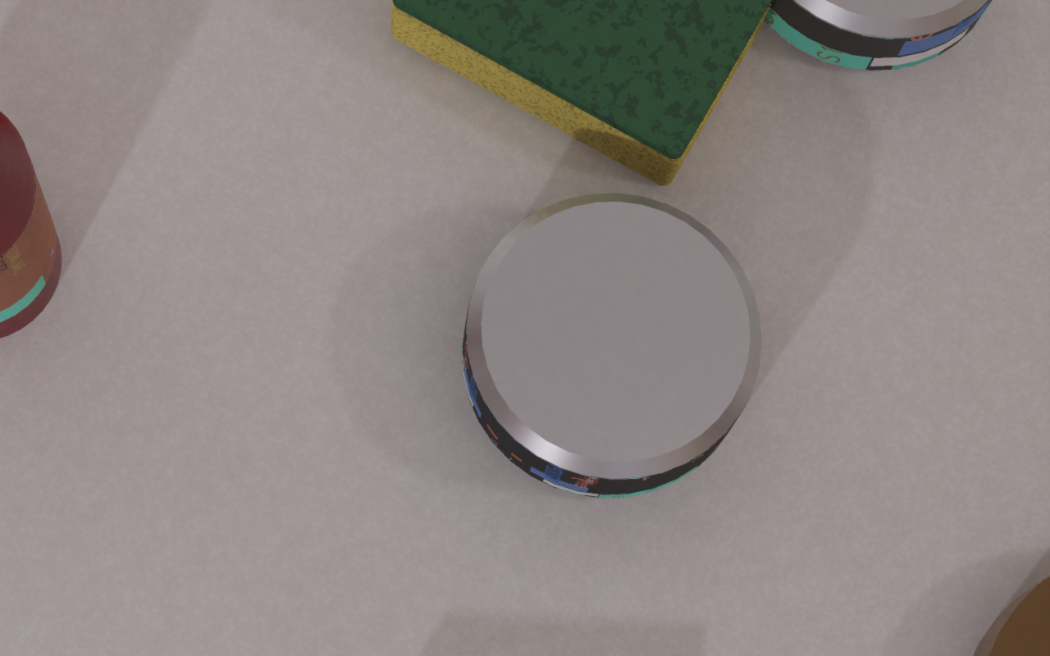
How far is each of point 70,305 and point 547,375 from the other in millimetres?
146

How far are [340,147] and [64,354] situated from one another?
104 millimetres

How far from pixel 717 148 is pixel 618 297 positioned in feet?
0.252

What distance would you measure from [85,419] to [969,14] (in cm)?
28.9

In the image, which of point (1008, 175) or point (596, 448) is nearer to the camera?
point (596, 448)

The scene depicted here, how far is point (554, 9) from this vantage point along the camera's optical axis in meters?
0.721

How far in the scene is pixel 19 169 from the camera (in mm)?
644

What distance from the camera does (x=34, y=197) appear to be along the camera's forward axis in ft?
2.155

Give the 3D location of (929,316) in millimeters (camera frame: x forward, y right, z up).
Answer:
(736, 123, 3)

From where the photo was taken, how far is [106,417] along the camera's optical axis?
709 mm

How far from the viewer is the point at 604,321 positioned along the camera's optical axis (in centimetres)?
69.1

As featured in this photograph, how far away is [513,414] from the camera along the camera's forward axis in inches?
26.86

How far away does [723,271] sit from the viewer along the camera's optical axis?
69.8 centimetres

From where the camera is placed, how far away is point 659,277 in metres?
0.696

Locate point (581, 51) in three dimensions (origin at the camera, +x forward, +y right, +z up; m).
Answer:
(0.718, 0.017, 0.082)

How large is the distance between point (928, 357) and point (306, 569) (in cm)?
19.7

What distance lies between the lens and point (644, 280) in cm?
69.6

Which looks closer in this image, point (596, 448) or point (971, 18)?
point (596, 448)

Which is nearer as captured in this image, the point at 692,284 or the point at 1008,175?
the point at 692,284

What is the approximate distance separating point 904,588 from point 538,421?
4.81 inches

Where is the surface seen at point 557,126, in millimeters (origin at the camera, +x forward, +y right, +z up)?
(740, 10, 61)
